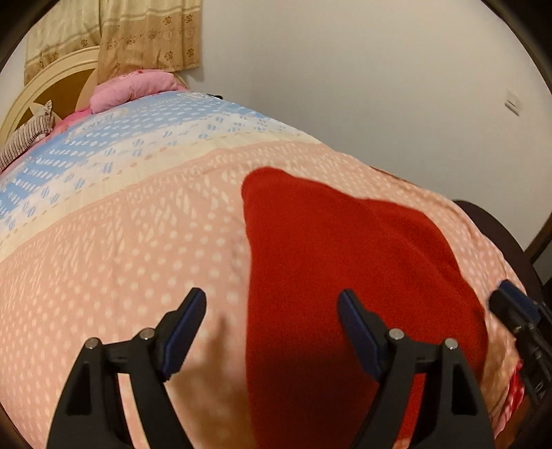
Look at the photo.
does the camera sit more than 40 centimeters from the peach polka-dot quilt seen at (120, 269)
Answer yes or no. no
Range to point (347, 254)? No need to be exact. 15 centimeters
Does this frame include the pink pillow? Answer yes or no. yes
